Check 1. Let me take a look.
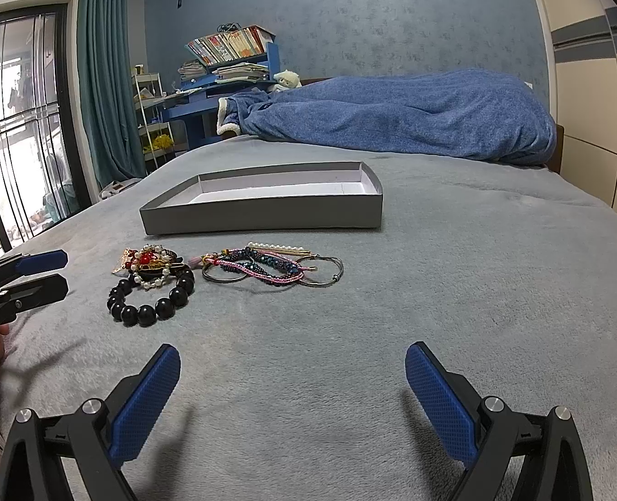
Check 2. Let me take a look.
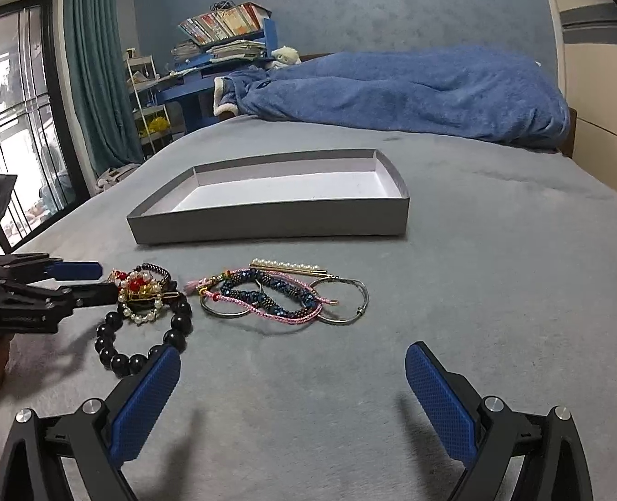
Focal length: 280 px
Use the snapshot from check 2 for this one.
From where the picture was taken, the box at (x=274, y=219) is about 25.6 cm away.
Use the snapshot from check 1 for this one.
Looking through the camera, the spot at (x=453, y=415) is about 6.6 cm away.
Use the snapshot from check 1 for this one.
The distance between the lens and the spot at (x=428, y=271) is 22.2 cm.
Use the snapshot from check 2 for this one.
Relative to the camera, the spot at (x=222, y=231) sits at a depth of 26.6 cm.
